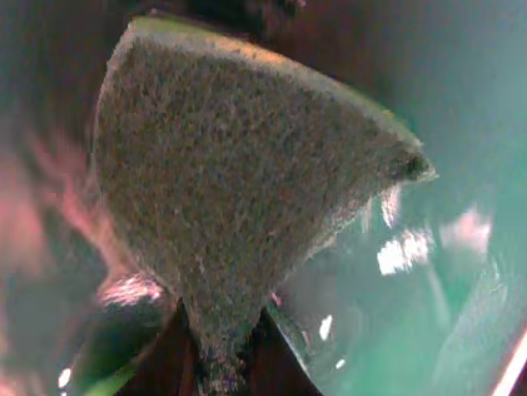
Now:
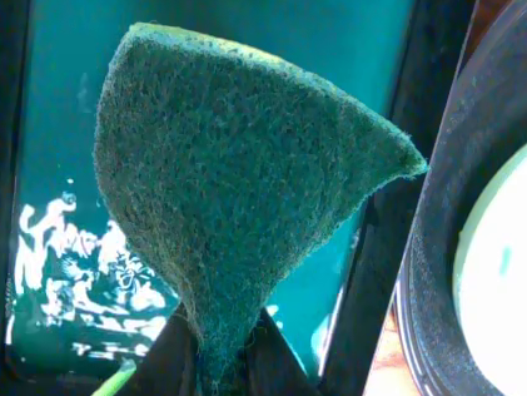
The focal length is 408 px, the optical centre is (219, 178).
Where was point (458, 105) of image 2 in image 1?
out of view
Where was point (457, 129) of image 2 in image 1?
out of view
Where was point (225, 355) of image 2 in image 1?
moved
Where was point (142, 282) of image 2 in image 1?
hidden
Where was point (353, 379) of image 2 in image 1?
out of view
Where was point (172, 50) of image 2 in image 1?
moved
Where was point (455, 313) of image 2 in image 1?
out of view
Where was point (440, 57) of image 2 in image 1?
out of view
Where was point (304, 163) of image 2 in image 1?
moved
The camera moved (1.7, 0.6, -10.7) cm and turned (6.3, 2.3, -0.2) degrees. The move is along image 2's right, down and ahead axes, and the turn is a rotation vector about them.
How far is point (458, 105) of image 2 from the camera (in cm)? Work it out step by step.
Match in image 1: out of view, so can't triangulate
Depth by eye ≈ 21.0 cm
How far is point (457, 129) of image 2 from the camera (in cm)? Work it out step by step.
Match in image 1: out of view, so can't triangulate
Depth by eye ≈ 21.5 cm
